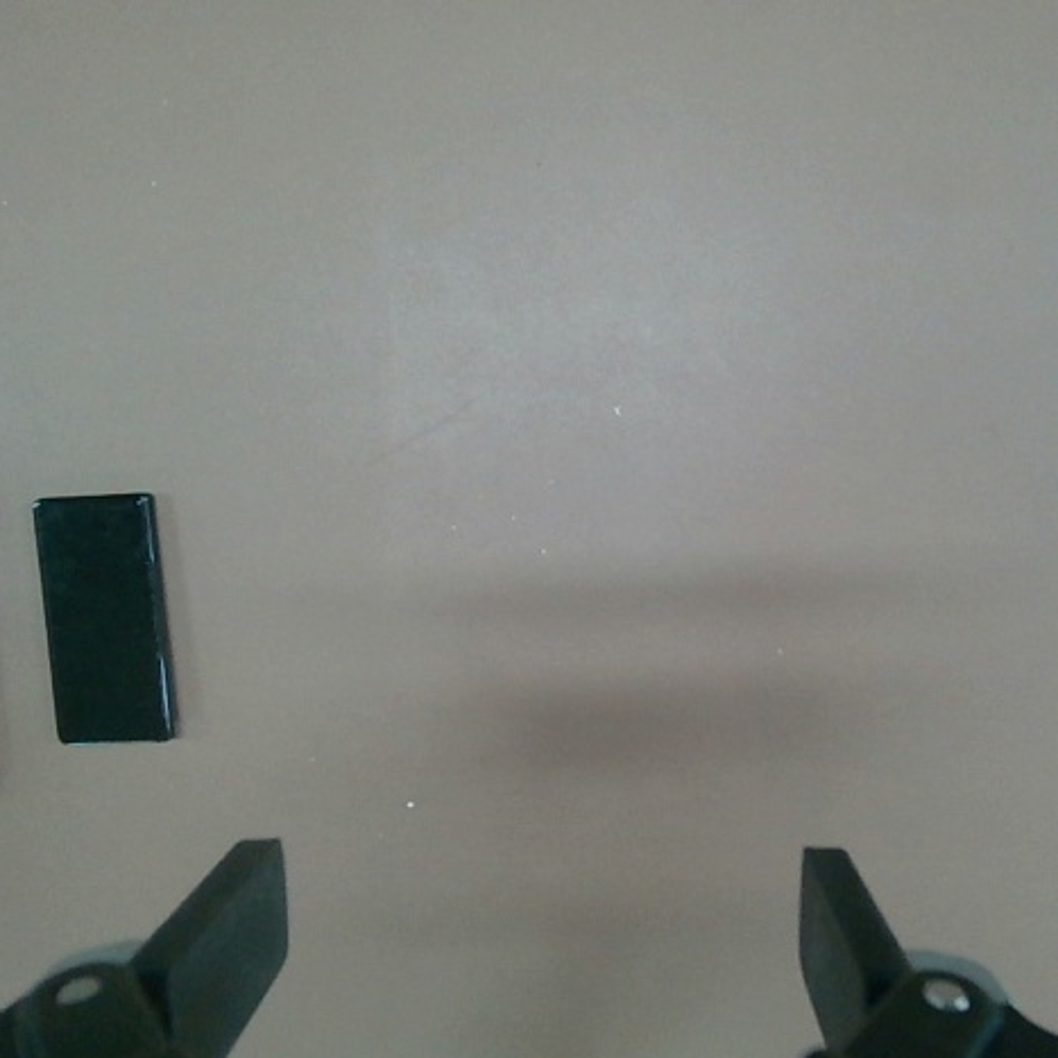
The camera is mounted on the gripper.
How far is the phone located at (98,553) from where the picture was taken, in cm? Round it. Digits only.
54
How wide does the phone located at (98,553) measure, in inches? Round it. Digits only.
3
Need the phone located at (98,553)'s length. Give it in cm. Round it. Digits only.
15
